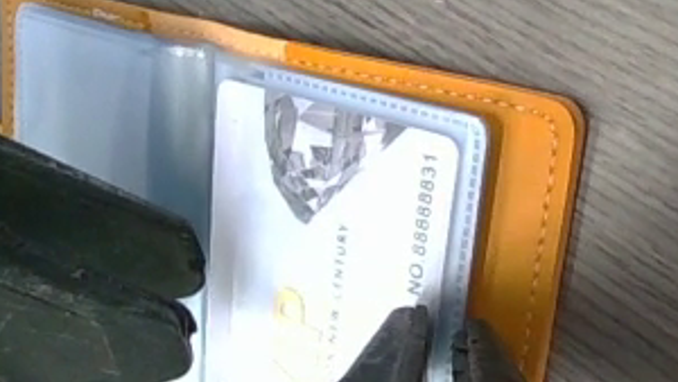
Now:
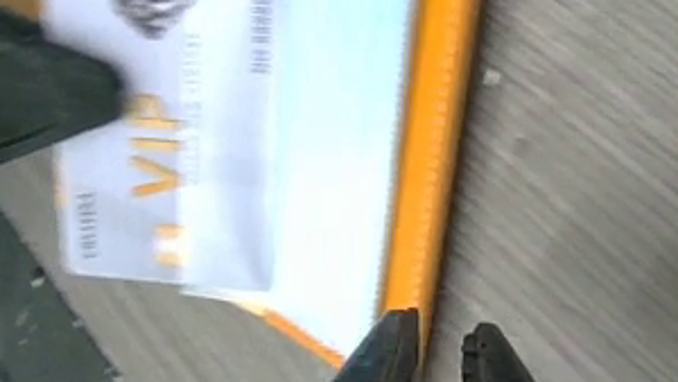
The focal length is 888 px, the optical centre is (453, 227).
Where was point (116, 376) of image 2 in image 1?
out of view
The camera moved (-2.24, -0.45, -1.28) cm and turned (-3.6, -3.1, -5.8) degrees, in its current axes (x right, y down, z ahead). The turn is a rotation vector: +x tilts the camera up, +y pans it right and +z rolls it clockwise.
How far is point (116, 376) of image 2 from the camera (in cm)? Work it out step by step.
Same point in image 1: out of view, so can't triangulate
Depth ≈ 30.0 cm
